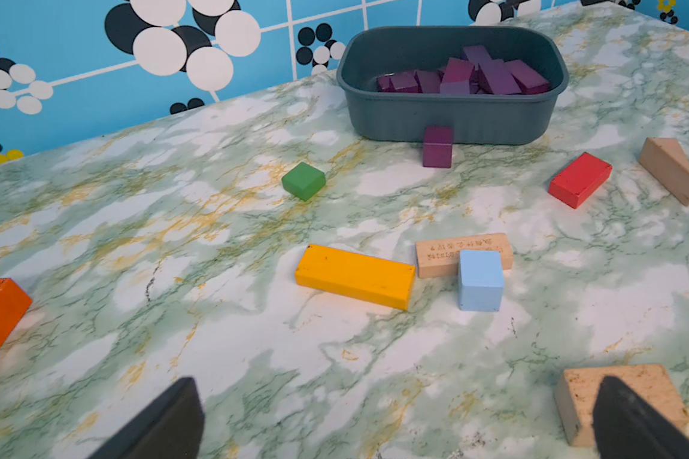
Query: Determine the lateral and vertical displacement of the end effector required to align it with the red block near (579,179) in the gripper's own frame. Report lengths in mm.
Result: Aligning the claw with the red block near (579,179) in the end effector's frame takes 178 millimetres to the right and 90 millimetres down.
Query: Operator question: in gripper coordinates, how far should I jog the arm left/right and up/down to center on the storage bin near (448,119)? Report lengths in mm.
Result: The in-plane displacement from the gripper axis to the storage bin near (448,119) amounts to 62 millimetres to the right and 56 millimetres down.
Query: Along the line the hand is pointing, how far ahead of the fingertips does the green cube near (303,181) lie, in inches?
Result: Roughly 11.1 inches ahead of the tips.
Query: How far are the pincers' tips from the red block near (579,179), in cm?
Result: My estimate: 33.6 centimetres.
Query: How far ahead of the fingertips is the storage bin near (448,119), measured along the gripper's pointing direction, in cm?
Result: Estimated 32.9 centimetres.
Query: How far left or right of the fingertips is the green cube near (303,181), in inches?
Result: 3.2 inches to the left.
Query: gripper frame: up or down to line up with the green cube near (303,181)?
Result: For pointing at the green cube near (303,181), the required vertical shift in the gripper frame is down.
